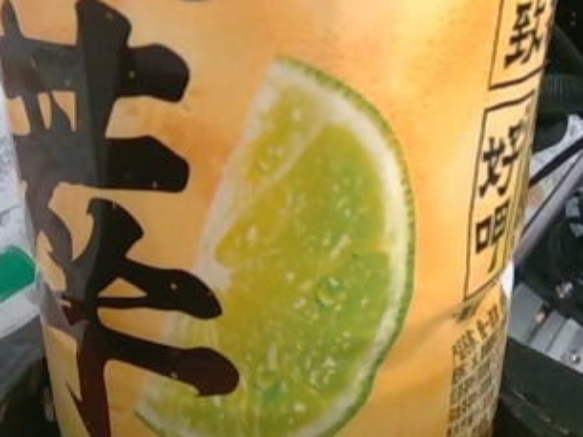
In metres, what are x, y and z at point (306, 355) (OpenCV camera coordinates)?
(0.001, 0.012, 0.066)

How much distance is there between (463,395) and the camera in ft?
0.252

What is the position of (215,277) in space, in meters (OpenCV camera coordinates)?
(-0.006, 0.005, 0.062)

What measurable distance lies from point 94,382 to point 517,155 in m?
0.046

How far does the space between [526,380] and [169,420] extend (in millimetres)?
48

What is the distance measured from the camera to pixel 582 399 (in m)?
0.088

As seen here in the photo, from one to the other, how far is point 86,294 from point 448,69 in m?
0.037

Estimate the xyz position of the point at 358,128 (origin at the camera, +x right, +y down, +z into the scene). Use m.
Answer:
(0.005, -0.007, 0.057)

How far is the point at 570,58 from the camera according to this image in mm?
257

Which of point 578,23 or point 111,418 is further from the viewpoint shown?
point 578,23

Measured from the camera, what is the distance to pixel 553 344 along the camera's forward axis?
20.99 inches

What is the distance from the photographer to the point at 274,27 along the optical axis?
0.053 meters

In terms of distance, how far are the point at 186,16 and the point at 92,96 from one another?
1.1 cm

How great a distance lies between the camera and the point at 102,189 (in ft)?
0.203

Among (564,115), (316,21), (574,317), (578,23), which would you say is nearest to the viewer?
(316,21)

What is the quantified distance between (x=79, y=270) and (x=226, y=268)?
0.048 feet

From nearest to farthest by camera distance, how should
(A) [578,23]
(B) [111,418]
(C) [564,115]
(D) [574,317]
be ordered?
1. (B) [111,418]
2. (A) [578,23]
3. (C) [564,115]
4. (D) [574,317]

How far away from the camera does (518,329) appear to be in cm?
53.3

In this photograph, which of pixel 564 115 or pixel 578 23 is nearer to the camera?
pixel 578 23

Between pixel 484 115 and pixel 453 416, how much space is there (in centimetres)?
3.2

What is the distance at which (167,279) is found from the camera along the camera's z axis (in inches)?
2.50

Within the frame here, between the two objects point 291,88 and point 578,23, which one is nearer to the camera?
point 291,88

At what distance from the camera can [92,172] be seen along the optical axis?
0.202 ft
